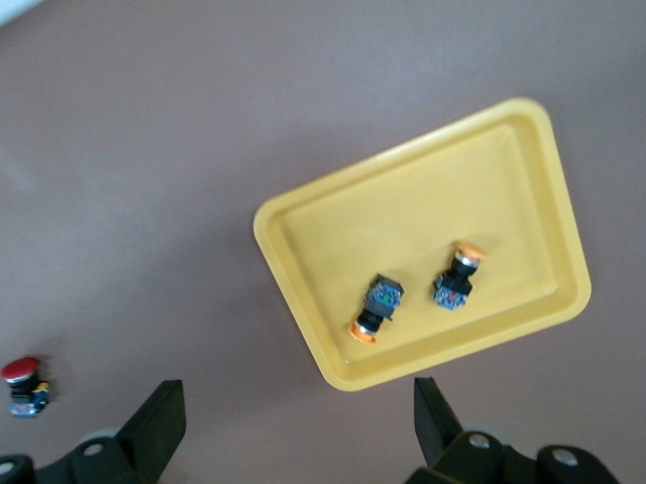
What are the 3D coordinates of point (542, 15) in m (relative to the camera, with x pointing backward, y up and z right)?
(-0.387, 0.228, 0.217)

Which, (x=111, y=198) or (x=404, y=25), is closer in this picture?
(x=404, y=25)

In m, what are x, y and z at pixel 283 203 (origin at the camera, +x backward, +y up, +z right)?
(-0.429, 0.044, -0.046)

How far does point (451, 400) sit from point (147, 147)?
500mm

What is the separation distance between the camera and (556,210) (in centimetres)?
42.3

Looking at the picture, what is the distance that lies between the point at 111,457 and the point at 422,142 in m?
0.382

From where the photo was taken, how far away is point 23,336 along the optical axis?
1.730 ft

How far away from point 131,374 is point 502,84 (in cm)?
58.7

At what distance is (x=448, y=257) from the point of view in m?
0.467

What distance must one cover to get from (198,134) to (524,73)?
356 millimetres

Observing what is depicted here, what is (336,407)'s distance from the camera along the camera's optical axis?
53.7cm

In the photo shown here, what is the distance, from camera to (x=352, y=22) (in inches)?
15.62

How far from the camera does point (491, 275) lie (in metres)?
0.471

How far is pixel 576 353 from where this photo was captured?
495 mm

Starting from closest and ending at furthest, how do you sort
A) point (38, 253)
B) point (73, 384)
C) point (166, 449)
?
point (166, 449), point (38, 253), point (73, 384)

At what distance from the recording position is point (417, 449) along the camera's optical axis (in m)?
0.551

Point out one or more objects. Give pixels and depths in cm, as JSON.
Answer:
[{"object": "tray", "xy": [333, 253], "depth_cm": 47.2}]

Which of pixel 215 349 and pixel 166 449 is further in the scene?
pixel 215 349
